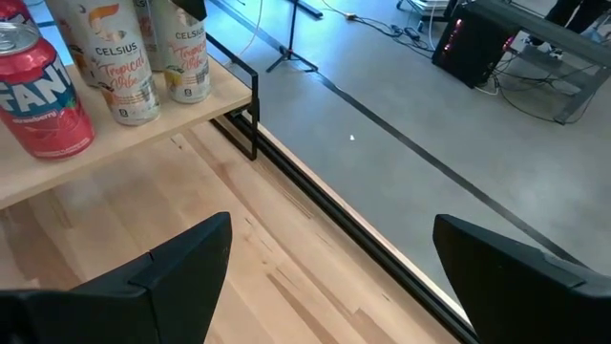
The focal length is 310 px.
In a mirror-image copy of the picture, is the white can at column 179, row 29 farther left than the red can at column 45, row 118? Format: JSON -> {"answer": "yes"}
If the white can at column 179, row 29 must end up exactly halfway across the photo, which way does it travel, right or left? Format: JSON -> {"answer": "right"}
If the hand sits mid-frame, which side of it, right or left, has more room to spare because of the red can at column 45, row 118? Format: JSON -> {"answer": "right"}
